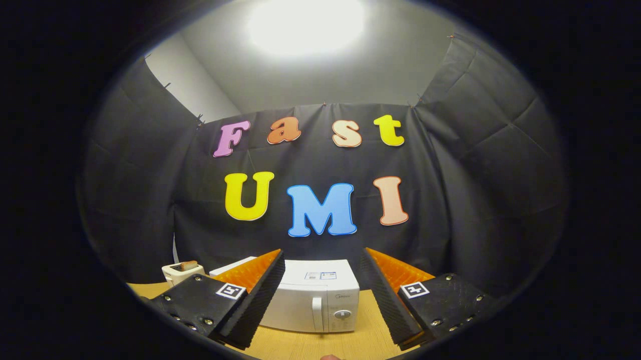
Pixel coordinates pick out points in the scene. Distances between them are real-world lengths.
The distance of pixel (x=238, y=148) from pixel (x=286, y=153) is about 0.378 m.
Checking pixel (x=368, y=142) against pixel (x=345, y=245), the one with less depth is pixel (x=345, y=245).
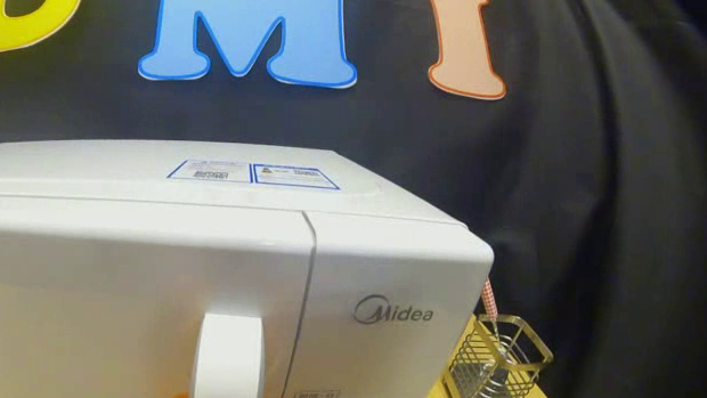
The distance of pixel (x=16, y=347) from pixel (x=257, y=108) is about 0.509 m.
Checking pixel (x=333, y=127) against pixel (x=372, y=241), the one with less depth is pixel (x=372, y=241).
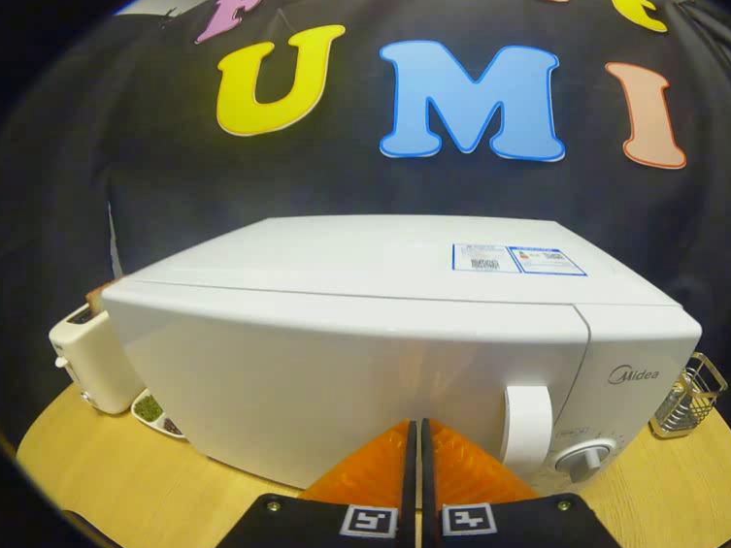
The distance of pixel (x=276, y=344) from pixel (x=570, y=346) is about 0.128 m.
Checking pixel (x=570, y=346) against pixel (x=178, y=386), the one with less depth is pixel (x=570, y=346).
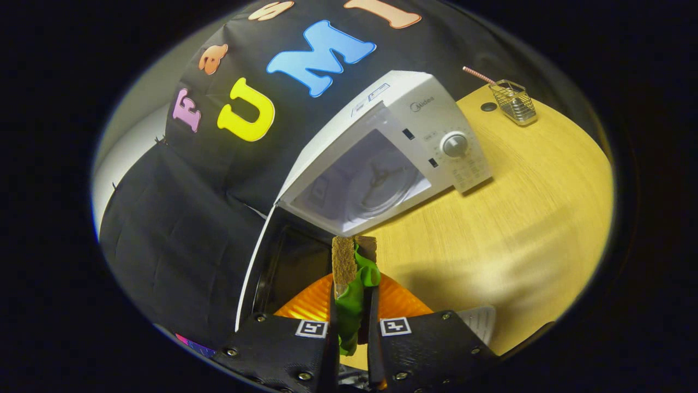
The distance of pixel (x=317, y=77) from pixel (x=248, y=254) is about 1.089 m.
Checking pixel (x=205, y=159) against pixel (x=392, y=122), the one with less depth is pixel (x=392, y=122).
